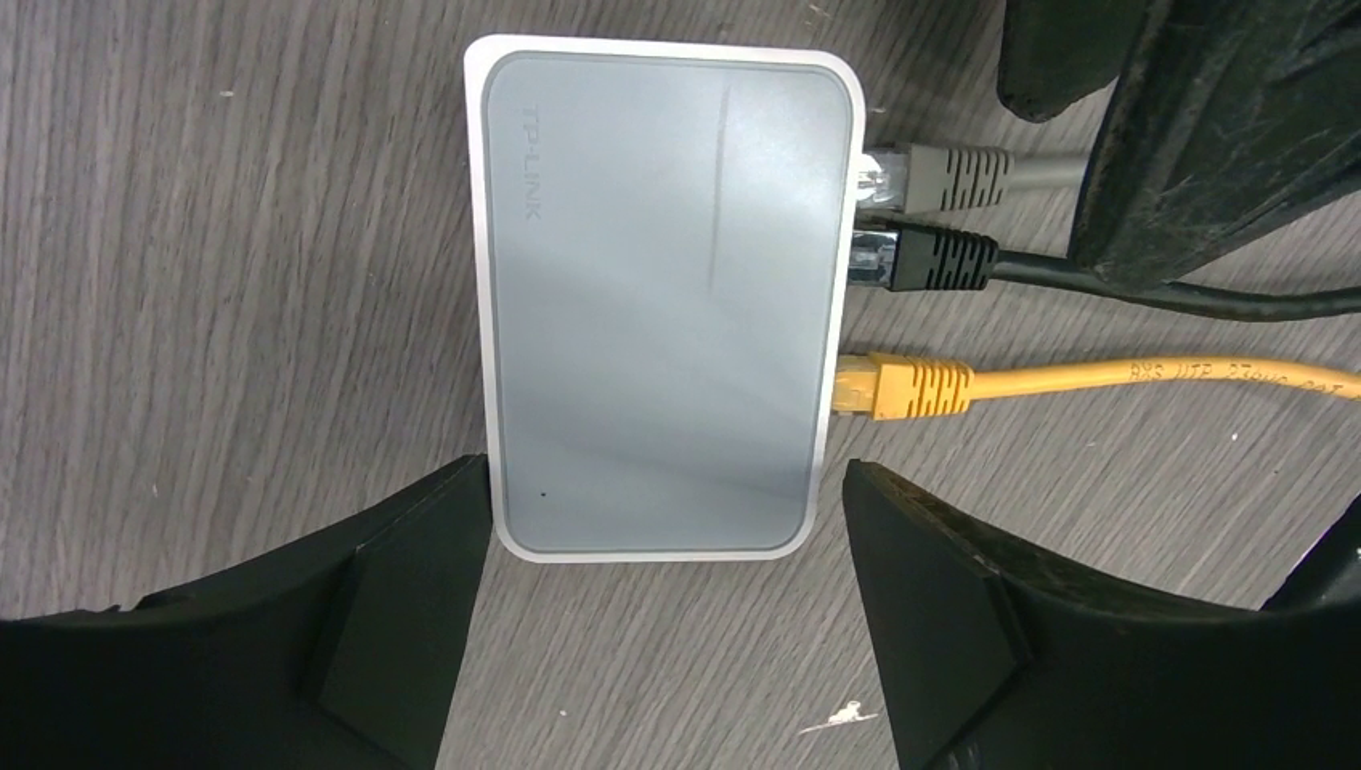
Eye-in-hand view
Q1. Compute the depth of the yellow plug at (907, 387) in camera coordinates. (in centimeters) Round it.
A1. 15 centimeters

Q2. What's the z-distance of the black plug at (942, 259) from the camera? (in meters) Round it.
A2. 0.14 meters

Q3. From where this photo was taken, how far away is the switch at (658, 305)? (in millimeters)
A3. 131 millimeters

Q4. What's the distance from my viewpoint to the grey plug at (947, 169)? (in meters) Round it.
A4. 0.14 meters

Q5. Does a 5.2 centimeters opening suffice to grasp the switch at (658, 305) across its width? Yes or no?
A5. no

